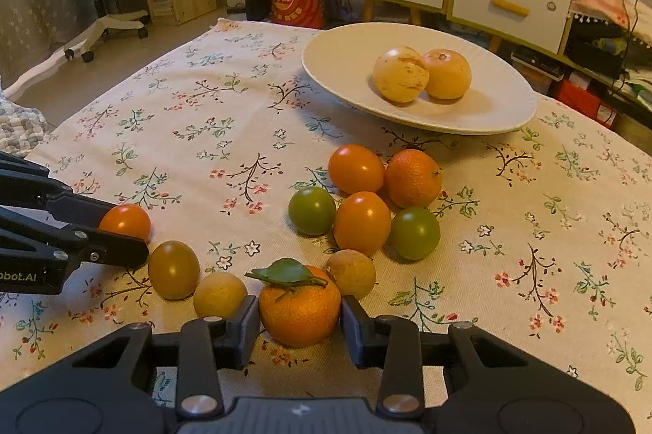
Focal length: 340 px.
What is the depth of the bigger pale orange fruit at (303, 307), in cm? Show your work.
True size ≈ 3.4 cm
Endpoints: (264, 327), (339, 291)
Size in pixels = √((339 − 264)² + (327 − 291)²) = 83 px
Depth = focal length × true size ÷ size in pixels = 340 × 3.4 ÷ 83 = 13.9 cm
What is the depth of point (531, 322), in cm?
14.8
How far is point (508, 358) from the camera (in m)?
0.066
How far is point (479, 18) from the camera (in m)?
0.794
